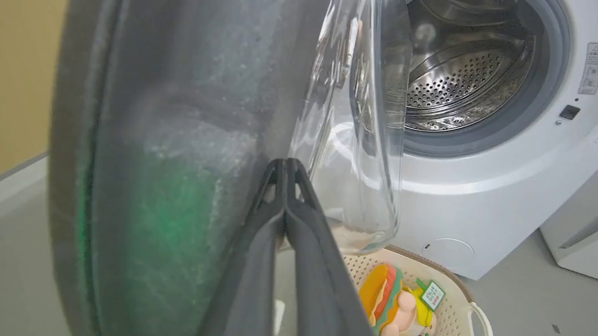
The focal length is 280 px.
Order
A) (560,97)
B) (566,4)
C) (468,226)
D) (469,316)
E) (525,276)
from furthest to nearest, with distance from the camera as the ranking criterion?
(525,276) > (468,226) > (469,316) > (560,97) > (566,4)

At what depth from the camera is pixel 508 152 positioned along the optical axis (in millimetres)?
512

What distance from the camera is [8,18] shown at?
49.9 cm

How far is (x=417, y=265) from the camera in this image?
57.8 cm

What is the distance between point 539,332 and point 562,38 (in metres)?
0.675

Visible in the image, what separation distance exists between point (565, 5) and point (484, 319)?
50.9 centimetres

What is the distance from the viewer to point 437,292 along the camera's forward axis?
22.16 inches

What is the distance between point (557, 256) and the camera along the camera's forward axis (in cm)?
82.9

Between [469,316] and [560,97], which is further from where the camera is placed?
[469,316]

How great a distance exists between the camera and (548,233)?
2.902 ft

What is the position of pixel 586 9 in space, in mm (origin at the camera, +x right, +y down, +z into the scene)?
(409, -224, 357)

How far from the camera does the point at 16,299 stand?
498 millimetres

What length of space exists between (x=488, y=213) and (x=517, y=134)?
17.9cm

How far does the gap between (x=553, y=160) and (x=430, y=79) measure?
408 mm

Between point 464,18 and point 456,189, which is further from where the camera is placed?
point 464,18

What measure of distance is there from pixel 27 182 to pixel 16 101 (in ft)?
0.749

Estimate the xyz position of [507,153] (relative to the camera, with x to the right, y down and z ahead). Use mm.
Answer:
(391, -26, 513)

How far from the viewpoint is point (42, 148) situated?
686 millimetres

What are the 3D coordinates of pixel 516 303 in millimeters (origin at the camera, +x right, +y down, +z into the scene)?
(559, 350, 713)

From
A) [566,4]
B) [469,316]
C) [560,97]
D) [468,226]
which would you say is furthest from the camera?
[468,226]

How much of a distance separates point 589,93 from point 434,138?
0.243m

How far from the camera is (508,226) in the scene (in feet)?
1.914
